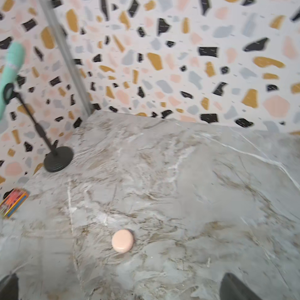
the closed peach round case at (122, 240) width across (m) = 0.052
